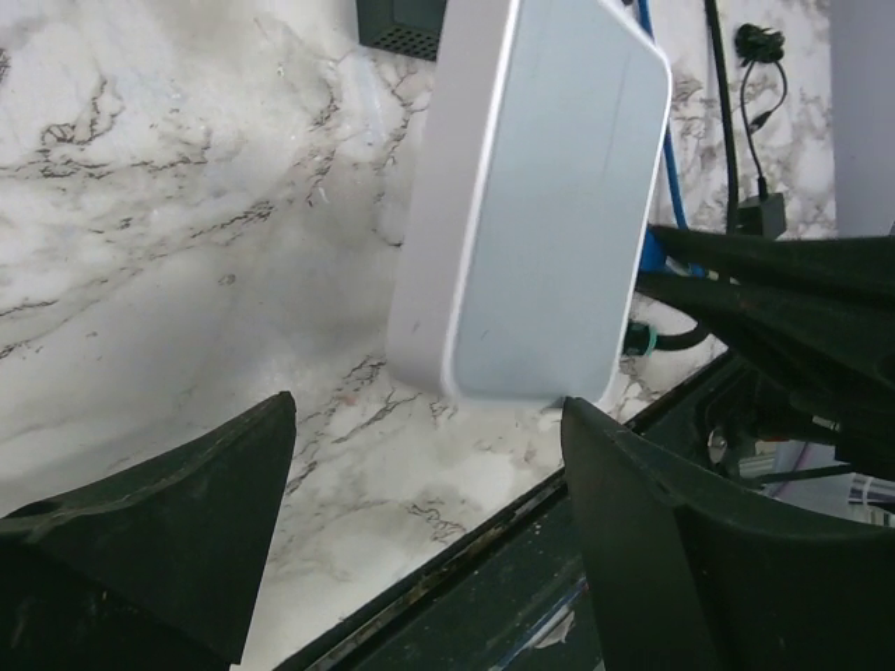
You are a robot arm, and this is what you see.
Operator: From the camera's view, if a tape measure were pulled out from the gripper to reach the black adapter at (760, 215), which way would it extend, right or left?
Robot: right
Operator: Would telling the robot to swing its gripper leftward in the camera frame send it away from it or toward it, with respect to the black adapter at (760, 215)?
Robot: away from it
